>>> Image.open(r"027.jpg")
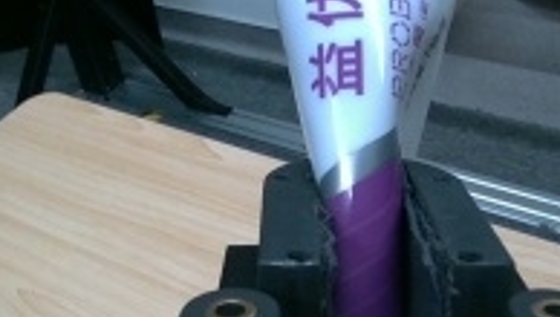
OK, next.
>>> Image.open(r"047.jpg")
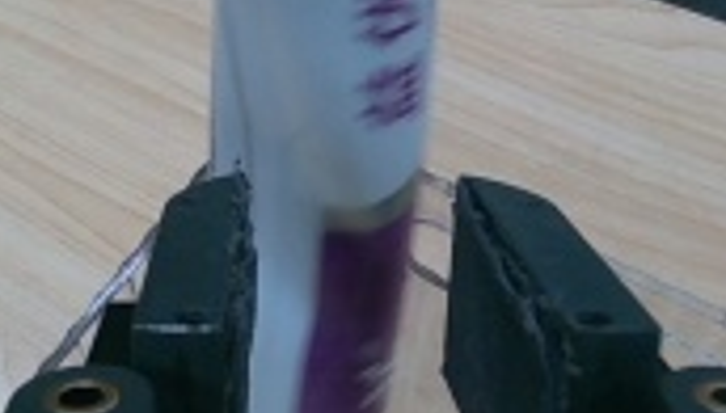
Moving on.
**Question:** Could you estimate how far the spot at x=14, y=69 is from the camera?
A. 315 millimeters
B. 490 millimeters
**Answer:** A

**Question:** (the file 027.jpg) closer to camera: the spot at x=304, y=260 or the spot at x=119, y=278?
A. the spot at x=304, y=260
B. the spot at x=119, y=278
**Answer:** A

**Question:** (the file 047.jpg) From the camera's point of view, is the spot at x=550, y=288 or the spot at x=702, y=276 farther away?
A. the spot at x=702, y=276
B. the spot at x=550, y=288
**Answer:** A

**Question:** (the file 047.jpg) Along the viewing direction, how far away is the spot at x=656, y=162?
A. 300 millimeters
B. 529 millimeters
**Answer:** A

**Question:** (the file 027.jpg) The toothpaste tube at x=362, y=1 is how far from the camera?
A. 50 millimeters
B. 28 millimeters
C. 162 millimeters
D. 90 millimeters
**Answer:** D

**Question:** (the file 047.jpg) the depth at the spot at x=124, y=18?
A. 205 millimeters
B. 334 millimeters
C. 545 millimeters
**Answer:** B

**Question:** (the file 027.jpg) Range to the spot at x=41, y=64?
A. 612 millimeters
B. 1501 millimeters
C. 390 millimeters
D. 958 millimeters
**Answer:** B

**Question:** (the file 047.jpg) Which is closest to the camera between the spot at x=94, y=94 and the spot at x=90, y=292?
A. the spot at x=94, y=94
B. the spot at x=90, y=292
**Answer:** B

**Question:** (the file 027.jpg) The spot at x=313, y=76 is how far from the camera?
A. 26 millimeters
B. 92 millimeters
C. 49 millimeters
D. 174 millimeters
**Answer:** B

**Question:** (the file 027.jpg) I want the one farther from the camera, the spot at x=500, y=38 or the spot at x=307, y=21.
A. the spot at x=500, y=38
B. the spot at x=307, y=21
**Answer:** A

